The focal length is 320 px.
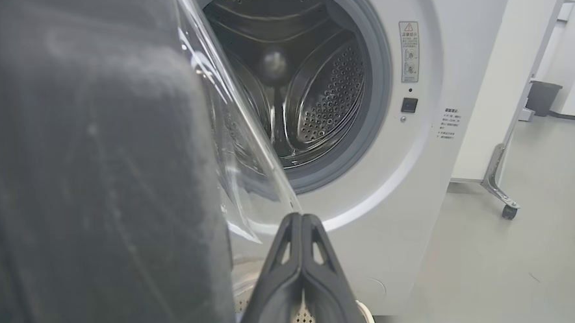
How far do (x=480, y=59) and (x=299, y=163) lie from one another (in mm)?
298

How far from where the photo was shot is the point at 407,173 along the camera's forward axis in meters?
0.500

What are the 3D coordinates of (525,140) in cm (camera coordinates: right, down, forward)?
(159.5, -14.2, 207.8)

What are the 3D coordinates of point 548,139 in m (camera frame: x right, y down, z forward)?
(1.835, -0.160, 2.162)

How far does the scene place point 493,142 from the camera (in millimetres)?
1174

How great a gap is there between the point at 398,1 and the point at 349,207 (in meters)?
0.310

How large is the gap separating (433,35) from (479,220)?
0.896m

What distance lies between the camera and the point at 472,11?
41.1cm

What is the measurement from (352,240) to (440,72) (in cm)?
29.9

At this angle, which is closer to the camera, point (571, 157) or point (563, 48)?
point (571, 157)

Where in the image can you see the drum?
[300, 83]

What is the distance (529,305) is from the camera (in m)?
0.721

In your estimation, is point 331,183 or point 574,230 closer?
point 331,183

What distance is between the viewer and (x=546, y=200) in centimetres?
126.9

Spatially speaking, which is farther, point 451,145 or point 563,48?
point 563,48

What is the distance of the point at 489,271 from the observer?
829mm

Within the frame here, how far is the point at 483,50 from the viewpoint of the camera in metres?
0.429

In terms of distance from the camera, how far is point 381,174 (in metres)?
0.515
